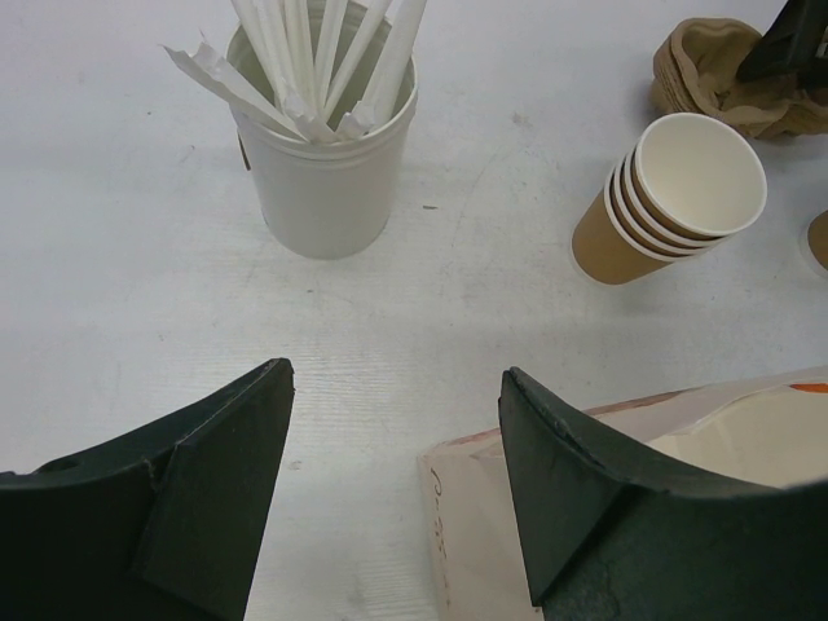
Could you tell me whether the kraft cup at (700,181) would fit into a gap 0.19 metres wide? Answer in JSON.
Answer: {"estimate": true}
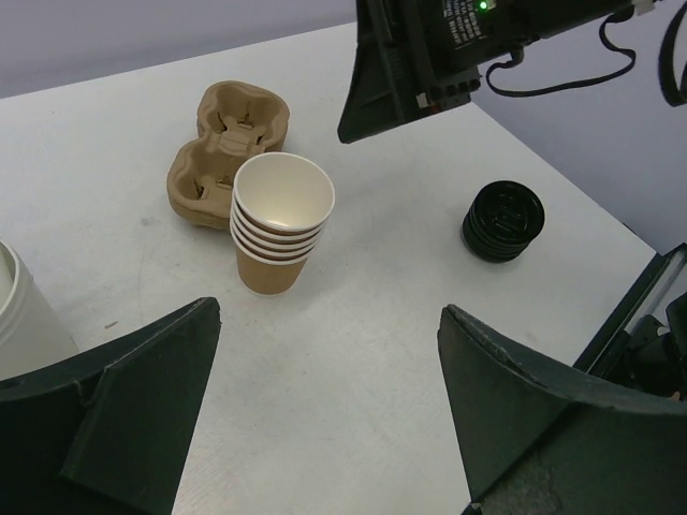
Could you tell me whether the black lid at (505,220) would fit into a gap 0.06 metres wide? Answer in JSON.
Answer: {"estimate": false}
